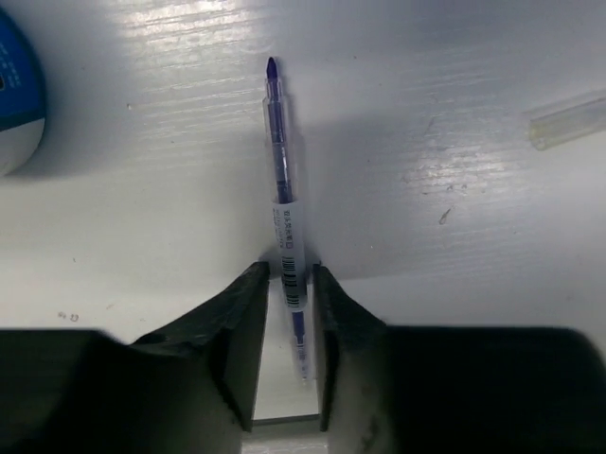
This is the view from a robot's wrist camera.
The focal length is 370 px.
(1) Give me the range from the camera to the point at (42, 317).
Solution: 0.162m
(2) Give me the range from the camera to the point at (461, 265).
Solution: 0.149m
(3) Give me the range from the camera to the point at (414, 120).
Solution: 0.122m
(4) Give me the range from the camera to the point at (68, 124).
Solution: 0.122m
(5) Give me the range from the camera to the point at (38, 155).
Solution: 0.127m
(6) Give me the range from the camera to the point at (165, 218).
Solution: 0.138m
